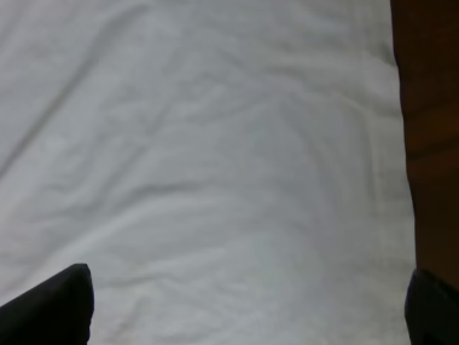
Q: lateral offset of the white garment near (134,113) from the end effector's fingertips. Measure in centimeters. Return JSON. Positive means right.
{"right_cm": -7.9}
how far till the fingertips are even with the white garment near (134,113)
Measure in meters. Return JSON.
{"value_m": 0.181}
